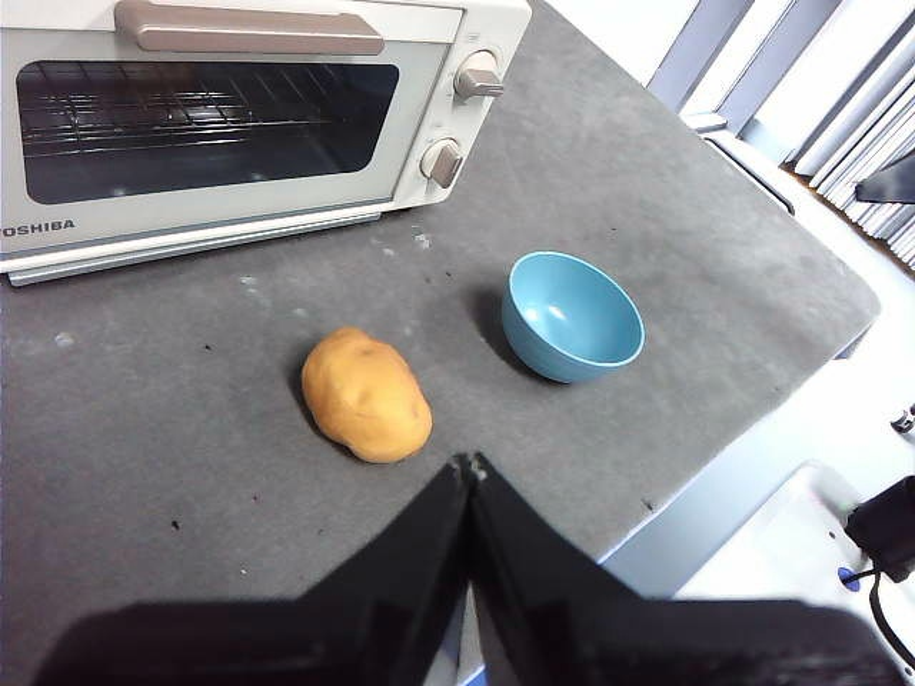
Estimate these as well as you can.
For a 0.1 m opening, is the potato narrow enough? Yes
If you measured straight from the blue bowl at (x=574, y=327) to the potato at (x=363, y=396) with a ruler, what would you get (metres)? Number only. 0.243
